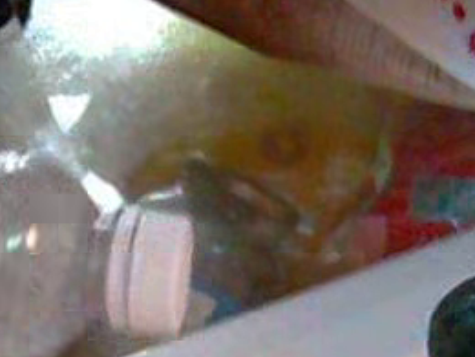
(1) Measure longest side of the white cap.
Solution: roughly 29 mm
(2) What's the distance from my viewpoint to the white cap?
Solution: roughly 168 mm
